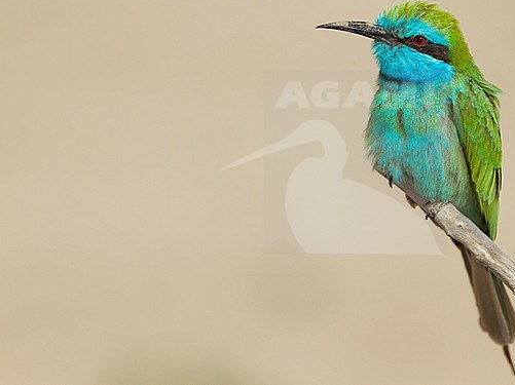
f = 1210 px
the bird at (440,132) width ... 5.7 cm
